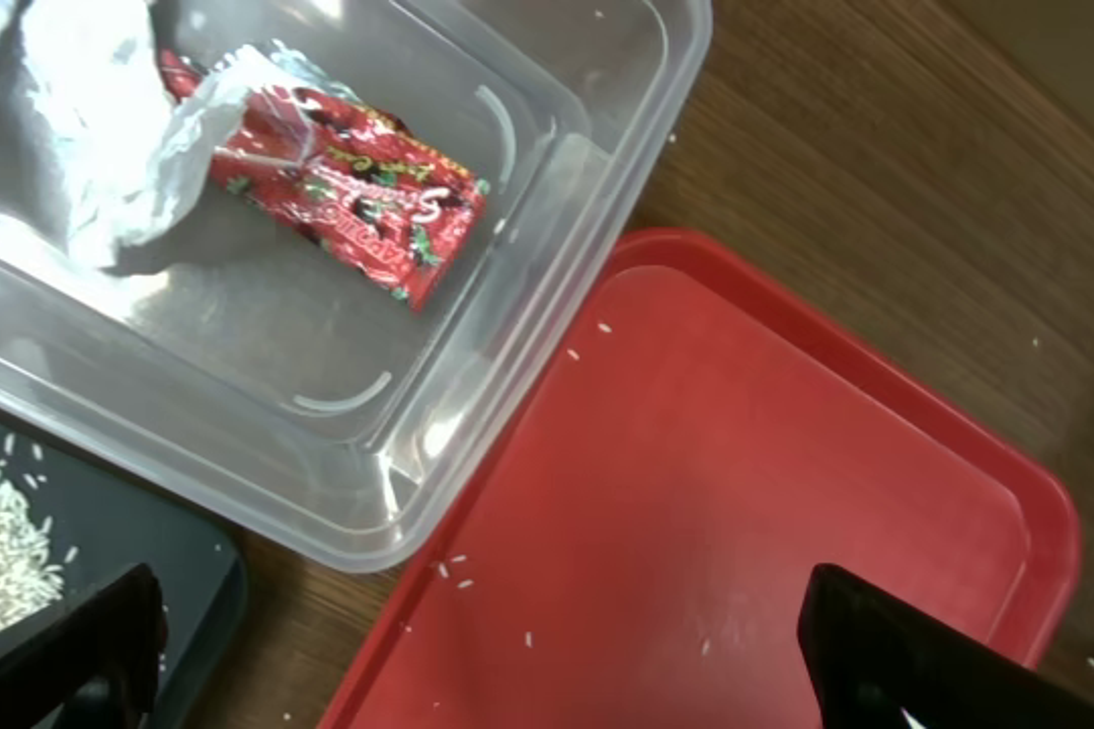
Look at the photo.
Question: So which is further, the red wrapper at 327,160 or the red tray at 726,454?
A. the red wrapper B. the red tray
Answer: B

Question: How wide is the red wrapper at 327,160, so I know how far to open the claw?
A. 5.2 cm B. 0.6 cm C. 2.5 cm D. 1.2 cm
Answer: A

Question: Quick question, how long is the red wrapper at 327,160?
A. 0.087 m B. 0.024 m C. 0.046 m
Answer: A

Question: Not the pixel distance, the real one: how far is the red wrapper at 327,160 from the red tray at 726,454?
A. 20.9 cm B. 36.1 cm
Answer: A

